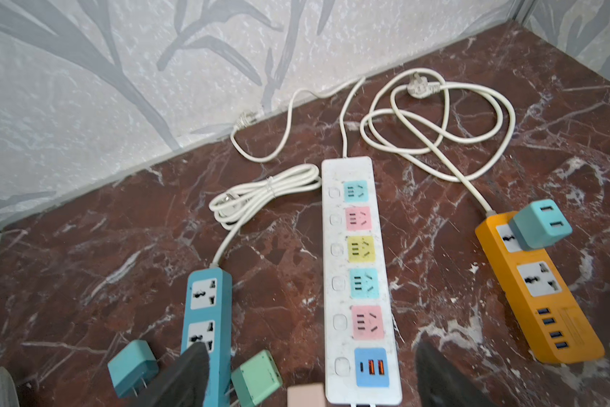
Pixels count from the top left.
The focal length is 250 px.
If I drag the white power strip located at (362,377) straight away from the blue power strip located at (208,302), which way does it move in the image, left or right?

right

From the camera's spot, on which side of the blue power strip located at (208,302) should I tell someone to look for the white power strip located at (362,377), right or left?

right

With a gradient filter shading the lower part of the frame, which of the blue power strip located at (208,302) or the white power strip located at (362,377) receives heavier shading?

the white power strip

